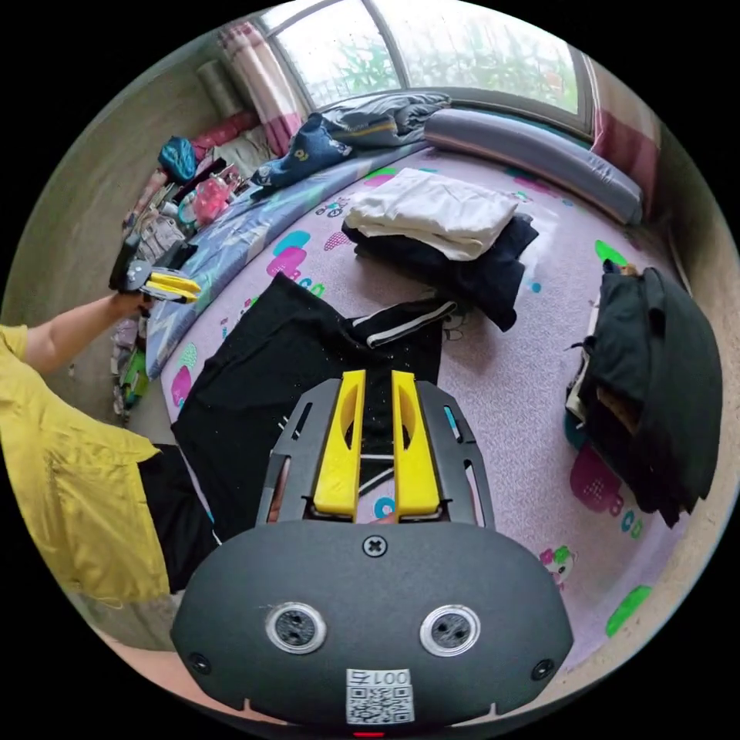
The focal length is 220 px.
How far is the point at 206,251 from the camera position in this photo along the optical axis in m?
0.721

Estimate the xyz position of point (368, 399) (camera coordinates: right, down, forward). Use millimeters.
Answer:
(-4, 39, 358)

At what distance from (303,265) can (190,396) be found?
0.490 m

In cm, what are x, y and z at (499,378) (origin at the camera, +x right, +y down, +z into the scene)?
(20.9, 0.3, 31.8)

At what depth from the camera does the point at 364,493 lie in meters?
0.315

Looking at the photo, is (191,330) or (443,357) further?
(191,330)

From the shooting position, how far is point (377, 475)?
0.321 meters

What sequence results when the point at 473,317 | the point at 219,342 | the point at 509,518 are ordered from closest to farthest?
1. the point at 509,518
2. the point at 473,317
3. the point at 219,342

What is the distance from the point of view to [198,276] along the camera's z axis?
647mm

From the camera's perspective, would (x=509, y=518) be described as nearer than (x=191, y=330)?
Yes

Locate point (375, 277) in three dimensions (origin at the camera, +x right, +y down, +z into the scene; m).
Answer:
(0.008, -0.218, 0.451)

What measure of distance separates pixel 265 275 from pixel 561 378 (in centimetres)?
77.4

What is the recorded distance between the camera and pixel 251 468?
14.68 inches

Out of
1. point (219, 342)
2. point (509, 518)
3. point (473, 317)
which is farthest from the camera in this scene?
point (219, 342)

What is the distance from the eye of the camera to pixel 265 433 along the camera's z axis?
0.389m

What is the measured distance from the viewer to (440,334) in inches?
14.44

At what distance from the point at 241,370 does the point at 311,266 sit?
0.323 meters

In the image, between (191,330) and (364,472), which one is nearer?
(364,472)

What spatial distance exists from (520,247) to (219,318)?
814 millimetres

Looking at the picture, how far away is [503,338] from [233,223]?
1163 mm

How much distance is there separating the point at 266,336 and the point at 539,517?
2.124 ft

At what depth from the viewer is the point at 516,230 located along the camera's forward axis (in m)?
0.315

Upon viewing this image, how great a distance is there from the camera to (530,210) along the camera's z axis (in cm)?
40.6
